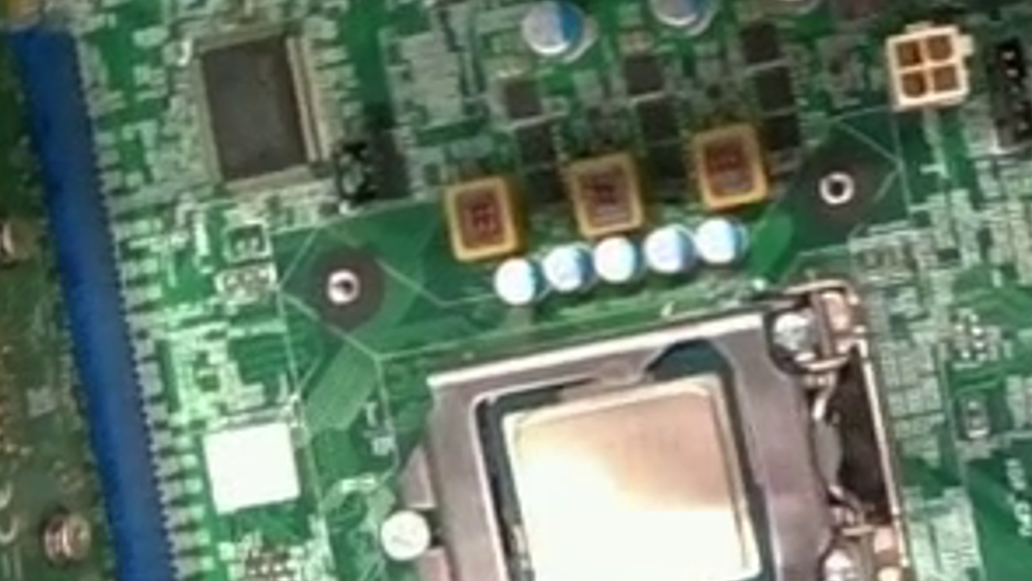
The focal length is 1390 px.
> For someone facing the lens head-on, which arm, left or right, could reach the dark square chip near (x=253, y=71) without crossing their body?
Right.
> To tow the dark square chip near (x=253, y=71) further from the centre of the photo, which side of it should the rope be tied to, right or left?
Left.
